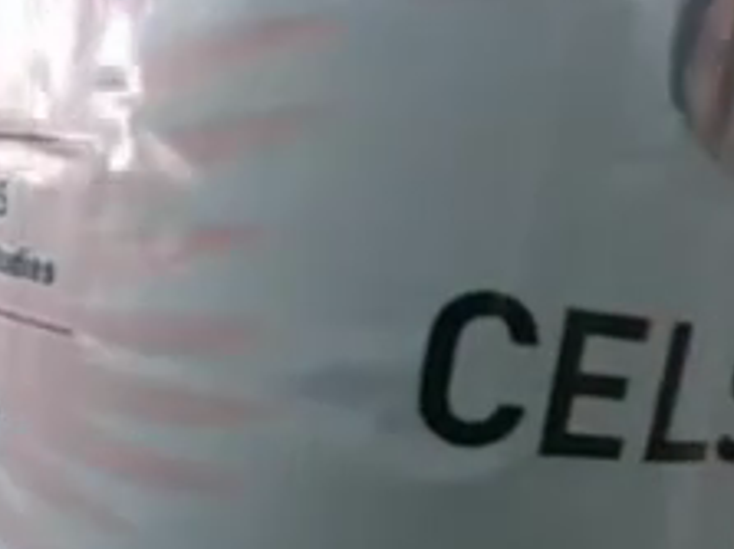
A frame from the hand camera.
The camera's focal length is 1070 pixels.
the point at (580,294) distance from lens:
2.3 inches
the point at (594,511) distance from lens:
2.3 inches
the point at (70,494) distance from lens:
2.3 inches
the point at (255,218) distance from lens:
2.2 inches
